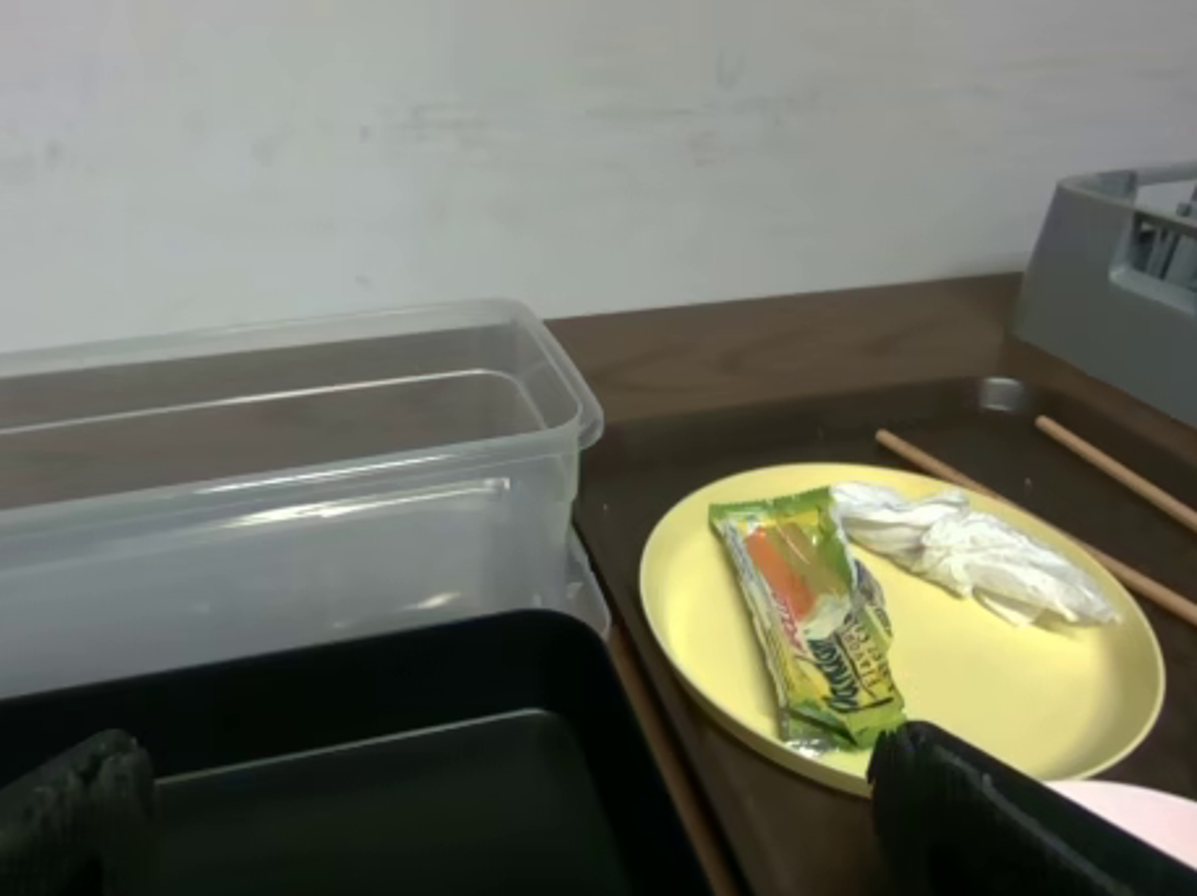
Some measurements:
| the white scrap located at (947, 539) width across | 0.033 m. |
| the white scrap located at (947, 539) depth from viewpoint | 0.340 m. |
